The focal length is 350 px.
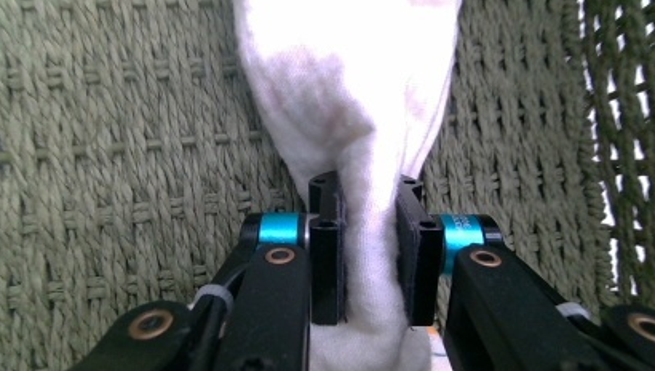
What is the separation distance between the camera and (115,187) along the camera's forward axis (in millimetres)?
108

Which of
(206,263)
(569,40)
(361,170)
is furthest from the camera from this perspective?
(569,40)

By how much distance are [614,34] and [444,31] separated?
72mm

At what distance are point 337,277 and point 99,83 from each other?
3.81 inches

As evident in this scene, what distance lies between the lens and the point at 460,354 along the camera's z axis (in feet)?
0.221

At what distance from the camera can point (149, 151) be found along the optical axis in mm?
112

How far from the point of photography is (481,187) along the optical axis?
0.422 feet

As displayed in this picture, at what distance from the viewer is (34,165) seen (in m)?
0.104

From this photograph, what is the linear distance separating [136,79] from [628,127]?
0.559 feet

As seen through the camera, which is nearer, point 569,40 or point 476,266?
point 476,266

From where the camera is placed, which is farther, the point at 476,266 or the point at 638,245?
the point at 638,245

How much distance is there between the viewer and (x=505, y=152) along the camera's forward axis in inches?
5.17

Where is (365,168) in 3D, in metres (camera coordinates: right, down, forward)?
(0.010, -0.004, 0.088)

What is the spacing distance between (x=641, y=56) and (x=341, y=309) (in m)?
0.131

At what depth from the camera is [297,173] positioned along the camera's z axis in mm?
103

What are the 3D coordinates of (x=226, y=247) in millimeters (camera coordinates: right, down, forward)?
(-33, 20, 113)

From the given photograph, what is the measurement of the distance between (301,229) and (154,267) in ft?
0.192

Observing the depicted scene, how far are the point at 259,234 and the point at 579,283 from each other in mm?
130

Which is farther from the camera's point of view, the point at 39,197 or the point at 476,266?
the point at 39,197

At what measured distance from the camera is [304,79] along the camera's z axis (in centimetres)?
9.1

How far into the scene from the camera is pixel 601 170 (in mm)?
136

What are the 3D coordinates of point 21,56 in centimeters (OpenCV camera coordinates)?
(-9.3, -3.9, 10.5)

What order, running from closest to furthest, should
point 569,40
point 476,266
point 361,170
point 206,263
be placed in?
point 476,266, point 361,170, point 206,263, point 569,40
